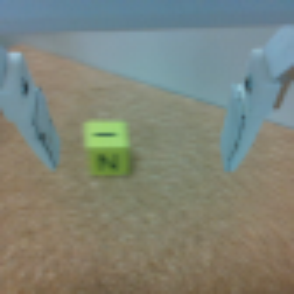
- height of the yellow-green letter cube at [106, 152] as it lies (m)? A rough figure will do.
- 0.03 metres
